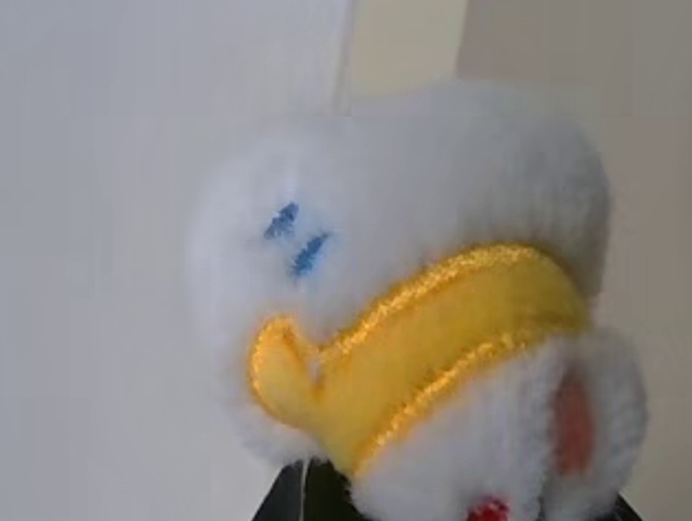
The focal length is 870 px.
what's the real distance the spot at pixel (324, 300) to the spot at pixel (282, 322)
0.5 centimeters
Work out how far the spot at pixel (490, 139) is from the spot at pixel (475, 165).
0.4 centimeters
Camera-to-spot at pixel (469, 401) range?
6.5 centimeters
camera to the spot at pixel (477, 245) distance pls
7.5 centimeters
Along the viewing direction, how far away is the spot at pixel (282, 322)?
7.6 centimeters
